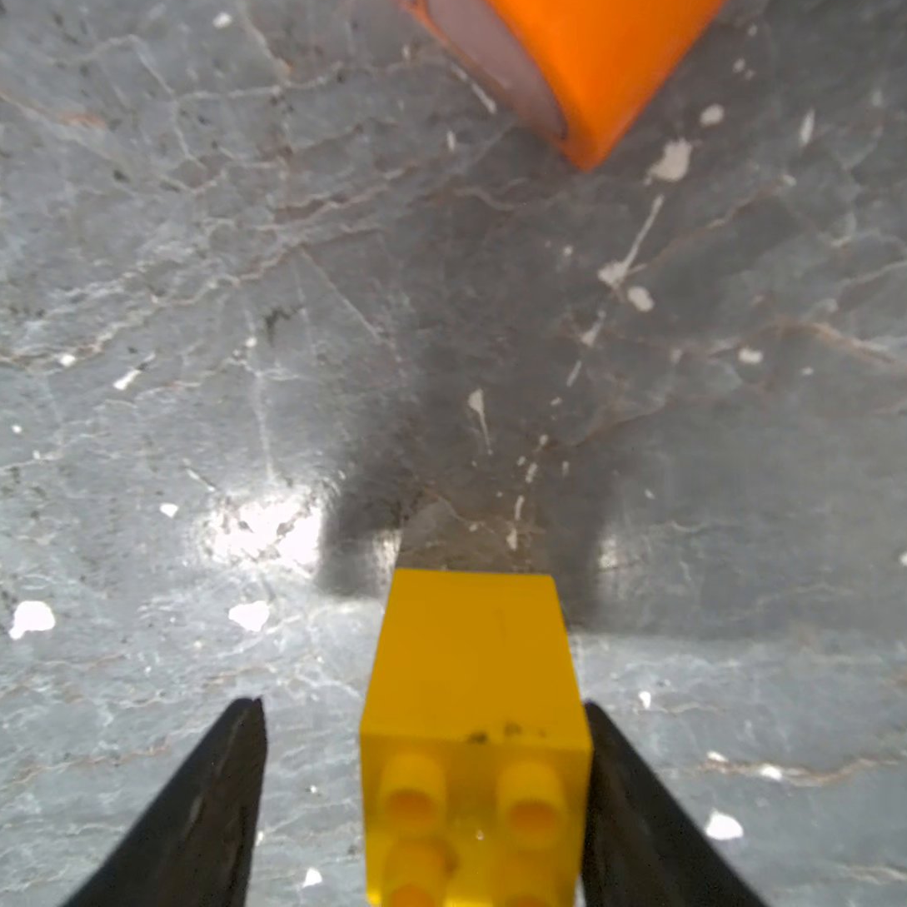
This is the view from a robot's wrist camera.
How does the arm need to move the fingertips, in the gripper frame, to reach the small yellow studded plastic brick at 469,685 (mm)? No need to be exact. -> right by 7, up by 14, back by 3
